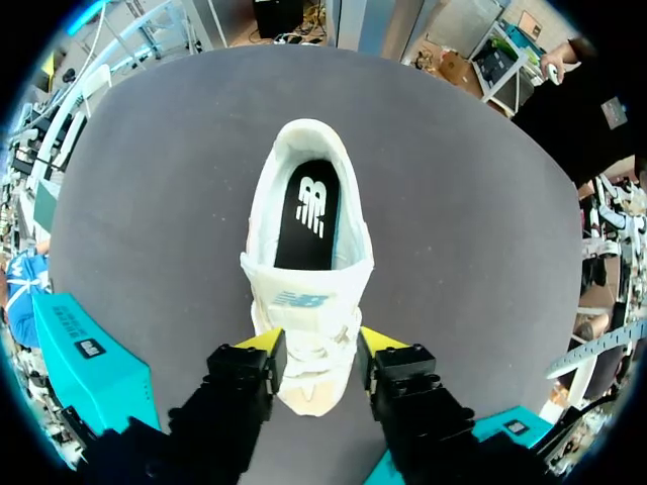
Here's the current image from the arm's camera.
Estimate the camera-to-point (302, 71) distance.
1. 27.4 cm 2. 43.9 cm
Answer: 1. 27.4 cm
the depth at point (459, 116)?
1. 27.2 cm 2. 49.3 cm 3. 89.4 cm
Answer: 1. 27.2 cm
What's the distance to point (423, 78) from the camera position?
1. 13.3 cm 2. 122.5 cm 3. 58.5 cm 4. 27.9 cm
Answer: 4. 27.9 cm
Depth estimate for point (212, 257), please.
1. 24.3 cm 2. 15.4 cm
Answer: 1. 24.3 cm
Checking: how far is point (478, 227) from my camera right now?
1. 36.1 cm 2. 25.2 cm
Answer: 2. 25.2 cm
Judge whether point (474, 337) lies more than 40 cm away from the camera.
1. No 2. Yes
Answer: 1. No
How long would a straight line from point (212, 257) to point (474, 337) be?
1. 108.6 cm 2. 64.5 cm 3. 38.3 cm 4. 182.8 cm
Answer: 3. 38.3 cm
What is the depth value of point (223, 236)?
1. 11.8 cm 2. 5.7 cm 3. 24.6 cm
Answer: 3. 24.6 cm
